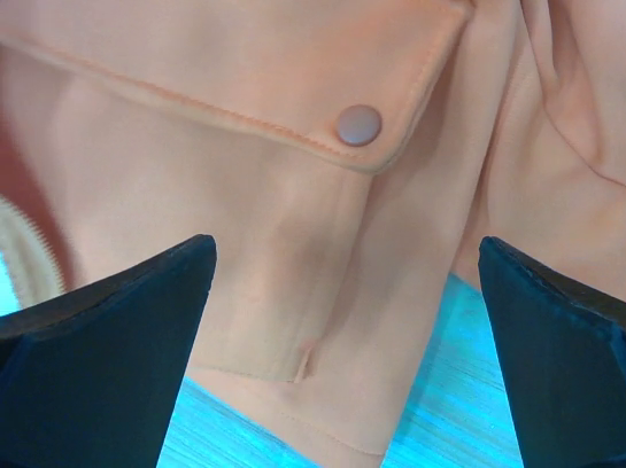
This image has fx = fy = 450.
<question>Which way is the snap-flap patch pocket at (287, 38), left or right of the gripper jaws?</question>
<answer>Left.</answer>
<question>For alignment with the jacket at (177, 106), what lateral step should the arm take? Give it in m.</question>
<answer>Roughly 0.068 m left for the jacket at (177, 106).</answer>
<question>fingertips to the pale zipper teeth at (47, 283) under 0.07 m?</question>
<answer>No.</answer>
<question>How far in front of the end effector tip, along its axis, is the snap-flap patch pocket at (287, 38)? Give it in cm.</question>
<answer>I'd say 7.3 cm.</answer>
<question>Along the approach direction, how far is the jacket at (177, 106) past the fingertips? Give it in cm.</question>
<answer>Around 5.9 cm forward.</answer>
